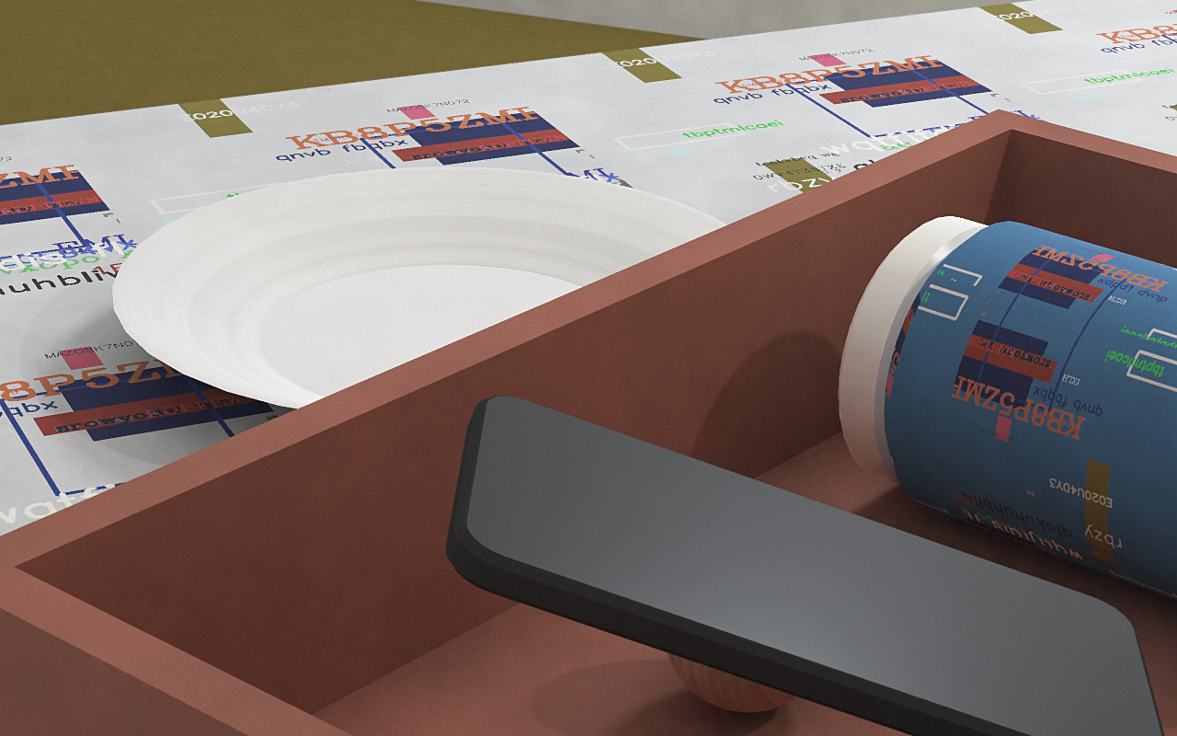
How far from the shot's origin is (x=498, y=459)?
0.577 meters

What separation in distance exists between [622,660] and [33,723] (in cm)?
17.3

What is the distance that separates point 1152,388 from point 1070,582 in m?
0.070

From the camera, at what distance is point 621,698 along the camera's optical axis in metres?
0.680

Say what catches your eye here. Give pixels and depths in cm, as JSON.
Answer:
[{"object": "jar", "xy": [1023, 391], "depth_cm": 71.0}, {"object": "plate", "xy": [375, 270], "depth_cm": 92.3}]

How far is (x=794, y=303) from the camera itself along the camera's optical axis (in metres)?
0.781

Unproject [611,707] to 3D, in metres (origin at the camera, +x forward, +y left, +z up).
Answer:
(0.676, -0.006, -0.081)

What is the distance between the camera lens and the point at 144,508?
1.999 feet

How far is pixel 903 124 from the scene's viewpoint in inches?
42.37

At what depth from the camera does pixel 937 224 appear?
75.8 cm

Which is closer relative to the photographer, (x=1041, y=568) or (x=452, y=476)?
(x=452, y=476)

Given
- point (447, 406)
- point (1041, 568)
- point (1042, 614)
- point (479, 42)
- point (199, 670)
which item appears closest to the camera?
point (199, 670)

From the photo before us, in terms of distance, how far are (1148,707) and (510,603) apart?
0.630ft

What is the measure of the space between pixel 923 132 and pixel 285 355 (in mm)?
313

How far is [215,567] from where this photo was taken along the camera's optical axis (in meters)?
0.631

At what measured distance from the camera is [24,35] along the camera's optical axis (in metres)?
3.730

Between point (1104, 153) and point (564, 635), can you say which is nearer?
point (564, 635)

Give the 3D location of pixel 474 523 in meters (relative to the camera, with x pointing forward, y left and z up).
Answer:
(0.550, 0.022, -0.030)
